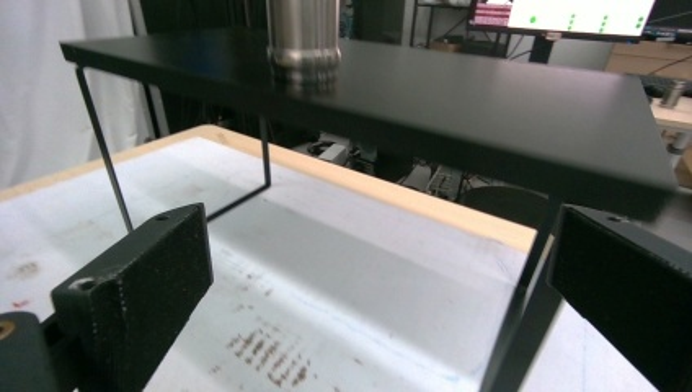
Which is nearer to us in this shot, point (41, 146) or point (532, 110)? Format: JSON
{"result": "point (532, 110)"}

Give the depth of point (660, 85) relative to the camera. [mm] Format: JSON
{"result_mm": 1179}

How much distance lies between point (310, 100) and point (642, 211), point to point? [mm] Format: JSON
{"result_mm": 135}

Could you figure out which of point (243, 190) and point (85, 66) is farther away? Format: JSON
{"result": "point (243, 190)"}

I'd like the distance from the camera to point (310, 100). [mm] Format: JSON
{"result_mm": 171}

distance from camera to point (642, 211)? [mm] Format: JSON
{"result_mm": 111}

